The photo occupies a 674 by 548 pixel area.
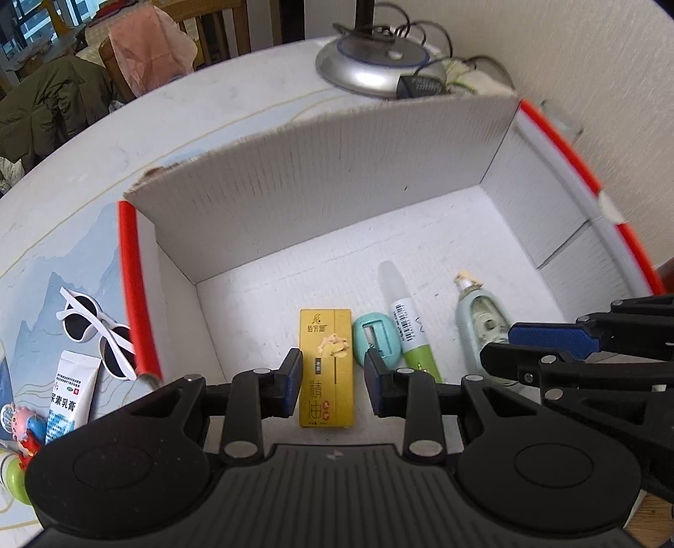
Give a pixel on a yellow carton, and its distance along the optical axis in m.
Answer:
[325,363], 0.180 m

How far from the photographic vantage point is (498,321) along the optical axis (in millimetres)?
210

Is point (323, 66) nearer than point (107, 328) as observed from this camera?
No

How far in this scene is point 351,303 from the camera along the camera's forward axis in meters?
0.230

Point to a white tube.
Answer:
(70, 392)

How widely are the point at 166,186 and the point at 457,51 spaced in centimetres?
58.9

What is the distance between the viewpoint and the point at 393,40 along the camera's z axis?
351 millimetres

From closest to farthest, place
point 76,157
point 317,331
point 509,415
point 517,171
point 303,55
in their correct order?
1. point 509,415
2. point 317,331
3. point 517,171
4. point 76,157
5. point 303,55

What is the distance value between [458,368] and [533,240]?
134 mm

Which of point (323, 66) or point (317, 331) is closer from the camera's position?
point (317, 331)

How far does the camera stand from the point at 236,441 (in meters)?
0.063

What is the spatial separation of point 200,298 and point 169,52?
0.916 meters

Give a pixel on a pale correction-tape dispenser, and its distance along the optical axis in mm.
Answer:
[480,316], 212 mm

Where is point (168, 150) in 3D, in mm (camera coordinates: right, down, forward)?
(-185, -147, 299)

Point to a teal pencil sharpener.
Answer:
(375, 339)

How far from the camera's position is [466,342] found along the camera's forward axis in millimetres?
209

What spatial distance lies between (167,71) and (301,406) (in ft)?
3.365

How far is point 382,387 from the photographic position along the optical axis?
107 millimetres

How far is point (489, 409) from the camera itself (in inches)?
2.92

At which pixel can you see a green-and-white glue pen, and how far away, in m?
[407, 321], 0.208 m

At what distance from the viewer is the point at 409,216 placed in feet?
0.857

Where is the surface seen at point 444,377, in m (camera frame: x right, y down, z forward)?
(0.079, 0.068, 0.208)
